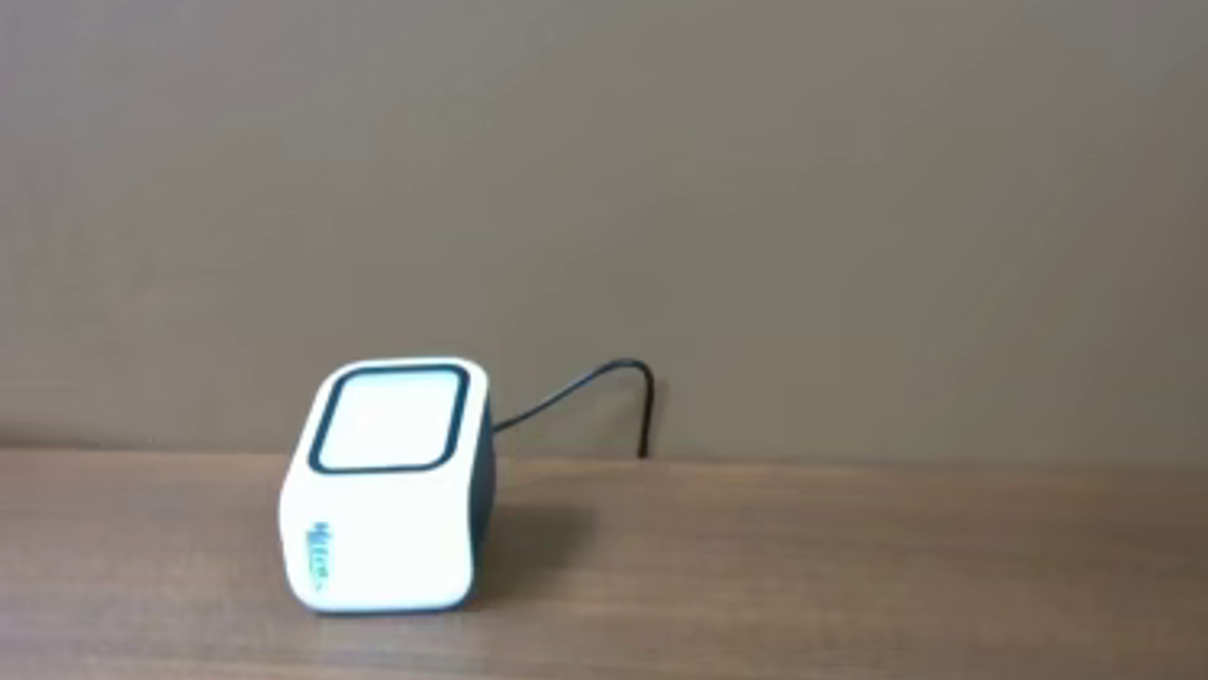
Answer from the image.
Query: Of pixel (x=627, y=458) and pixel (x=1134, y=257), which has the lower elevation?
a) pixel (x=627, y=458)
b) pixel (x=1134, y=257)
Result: a)
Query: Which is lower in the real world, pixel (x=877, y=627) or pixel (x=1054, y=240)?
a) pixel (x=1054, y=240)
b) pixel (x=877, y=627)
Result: b)
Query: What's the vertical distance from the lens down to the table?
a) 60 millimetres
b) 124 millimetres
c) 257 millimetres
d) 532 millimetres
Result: c)
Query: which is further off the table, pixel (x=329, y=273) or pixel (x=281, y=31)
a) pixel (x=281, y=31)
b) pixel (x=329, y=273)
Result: a)
